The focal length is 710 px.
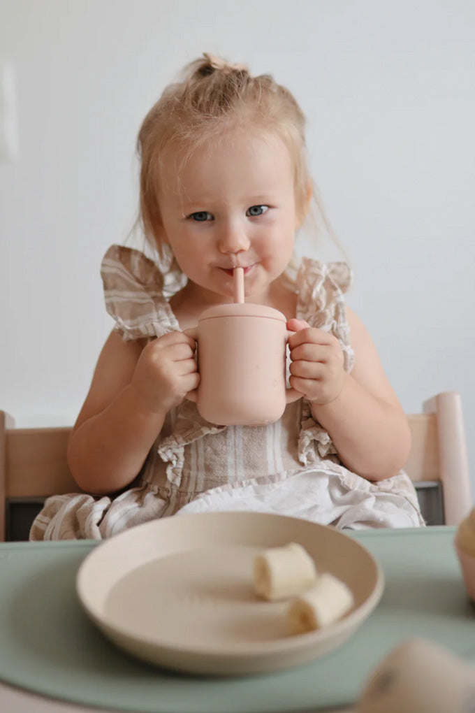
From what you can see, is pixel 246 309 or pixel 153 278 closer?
pixel 246 309

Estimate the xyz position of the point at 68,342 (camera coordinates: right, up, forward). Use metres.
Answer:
(-0.46, 0.04, 1.96)

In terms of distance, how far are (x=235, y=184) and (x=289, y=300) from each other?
26 cm

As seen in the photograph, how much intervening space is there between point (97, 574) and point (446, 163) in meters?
1.71

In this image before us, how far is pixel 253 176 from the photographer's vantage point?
0.90 m

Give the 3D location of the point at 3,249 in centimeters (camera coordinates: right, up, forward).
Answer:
(-62, 28, 189)

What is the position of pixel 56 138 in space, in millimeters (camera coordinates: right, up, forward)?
(-473, 568, 1867)

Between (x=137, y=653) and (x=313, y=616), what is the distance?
0.10 m

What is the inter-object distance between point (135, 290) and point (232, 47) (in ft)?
3.46

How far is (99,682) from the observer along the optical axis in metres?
0.40

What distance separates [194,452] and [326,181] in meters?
1.15

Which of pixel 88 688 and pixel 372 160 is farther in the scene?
pixel 372 160

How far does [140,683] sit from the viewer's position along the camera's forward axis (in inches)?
15.8

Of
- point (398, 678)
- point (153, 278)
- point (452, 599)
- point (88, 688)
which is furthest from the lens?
point (153, 278)

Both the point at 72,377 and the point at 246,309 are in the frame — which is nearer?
the point at 246,309

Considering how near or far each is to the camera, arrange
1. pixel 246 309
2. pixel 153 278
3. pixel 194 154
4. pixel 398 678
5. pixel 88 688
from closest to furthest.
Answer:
1. pixel 398 678
2. pixel 88 688
3. pixel 246 309
4. pixel 194 154
5. pixel 153 278

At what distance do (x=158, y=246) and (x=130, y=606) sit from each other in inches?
29.2

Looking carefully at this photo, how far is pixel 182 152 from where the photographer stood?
0.92 metres

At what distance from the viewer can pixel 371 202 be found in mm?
1928

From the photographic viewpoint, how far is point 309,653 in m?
0.40

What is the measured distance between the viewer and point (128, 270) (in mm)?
1066

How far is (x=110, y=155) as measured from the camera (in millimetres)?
1877

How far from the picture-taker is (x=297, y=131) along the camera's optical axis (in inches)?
41.0
